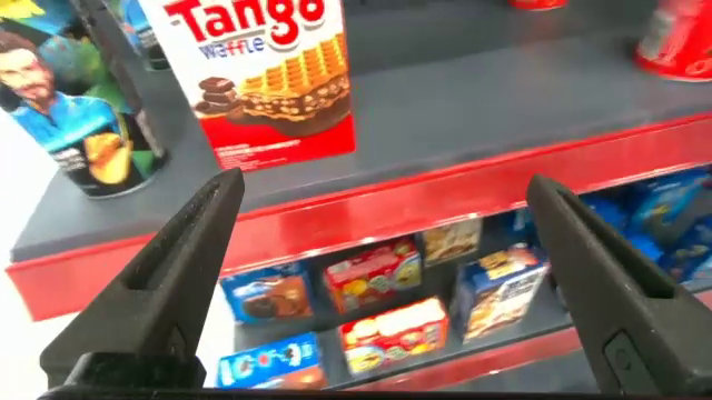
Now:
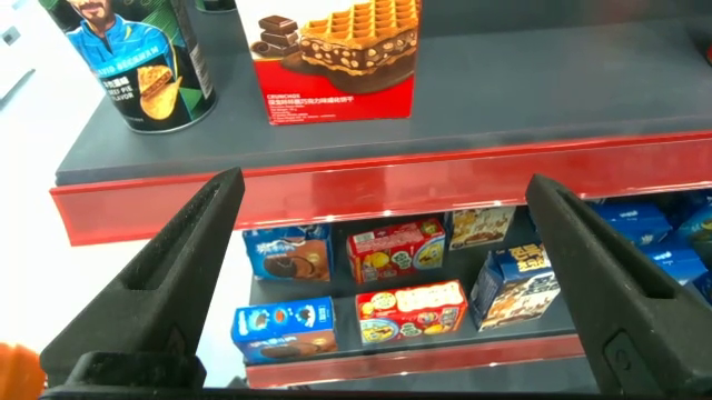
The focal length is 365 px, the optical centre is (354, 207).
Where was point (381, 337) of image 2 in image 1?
[369, 364]
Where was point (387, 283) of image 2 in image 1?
[369, 309]
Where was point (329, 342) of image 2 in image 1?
[318, 378]
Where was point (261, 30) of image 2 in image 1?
[202, 91]
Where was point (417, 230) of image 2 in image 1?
[391, 253]
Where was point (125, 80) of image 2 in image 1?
[73, 151]
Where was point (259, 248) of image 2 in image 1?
[237, 292]
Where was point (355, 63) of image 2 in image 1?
[295, 110]
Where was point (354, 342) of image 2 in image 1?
[343, 375]
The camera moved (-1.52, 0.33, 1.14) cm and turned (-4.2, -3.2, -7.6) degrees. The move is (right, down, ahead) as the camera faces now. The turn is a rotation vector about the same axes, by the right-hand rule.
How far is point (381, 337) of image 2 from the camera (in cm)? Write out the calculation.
In image 1: (369, 364)
Lens distortion: small
With the camera's turn undone = (369, 364) rotated by (4.2, 3.2, 7.6) degrees = (370, 335)
Parallax in x = 370 − 381 = -11 px
Pixels from centre = 370 − 354 = 16 px
Depth = (focal length × move right − pixels from centre × move ahead) ÷ parallax = (365 × (-1.52) − 16 × 1.14) ÷ (-11) = (-554.8 − 18.24) ÷ (-11) = -573.04 ÷ (-11) = 52.1 cm
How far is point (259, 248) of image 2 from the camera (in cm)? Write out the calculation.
In image 1: (237, 292)
Lens distortion: small
With the camera's turn undone = (237, 292) rotated by (4.2, 3.2, 7.6) degrees = (252, 249)
Parallax in x = 252 − 259 = -7 px, too small to triangulate
Depth by eye ≈ 56.7 cm
